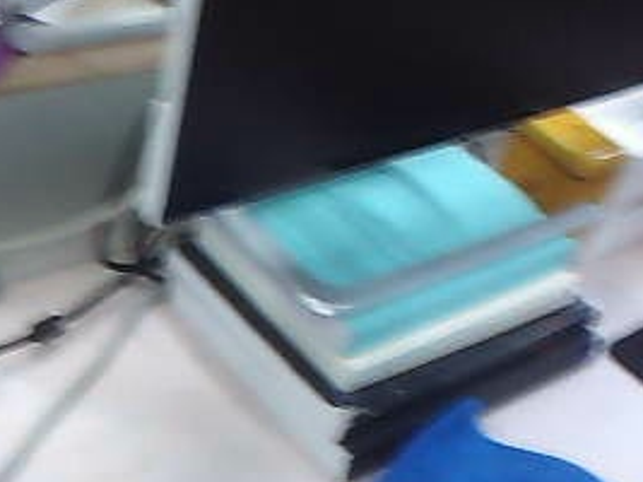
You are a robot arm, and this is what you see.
1. How far away from the viewer does the spot at (612,328) sit? A rough figure will do.
39 inches
2. What's the distance from my viewpoint to the spot at (461,341)? A rough figure will do.
32 inches
3. Depth estimate for the spot at (374,194), please. A rough figure will do.
34 inches
4. Is the spot at (97,128) nearer than 72 inches to the camera or not?
yep
